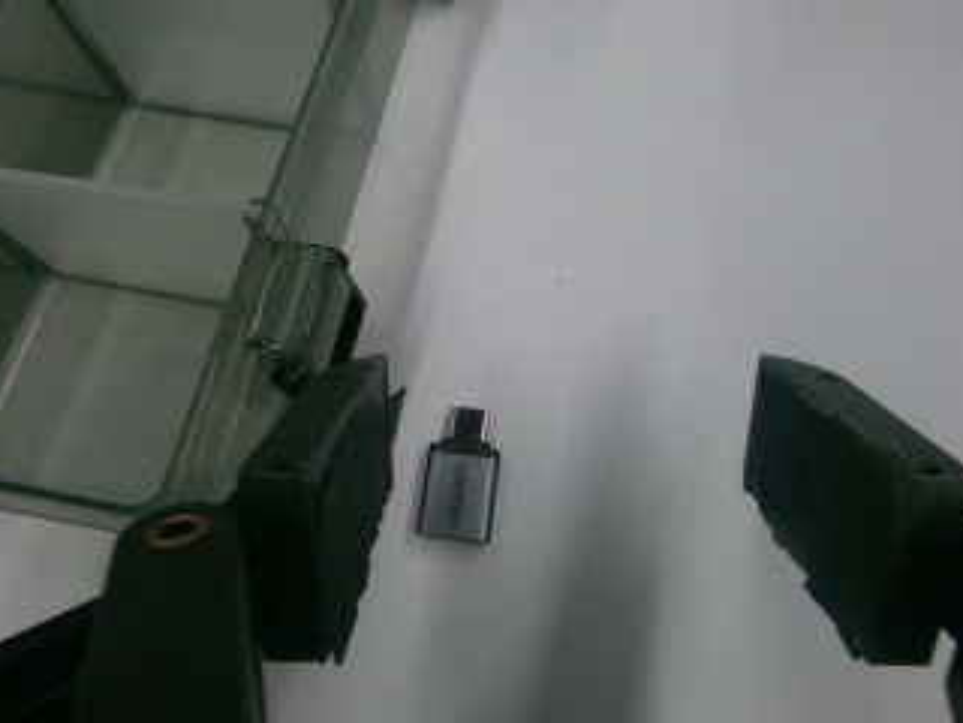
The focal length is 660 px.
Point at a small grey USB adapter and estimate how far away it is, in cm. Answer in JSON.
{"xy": [464, 459], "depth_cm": 13.0}
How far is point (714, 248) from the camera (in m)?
0.155
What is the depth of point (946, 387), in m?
0.145
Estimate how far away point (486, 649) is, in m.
0.126
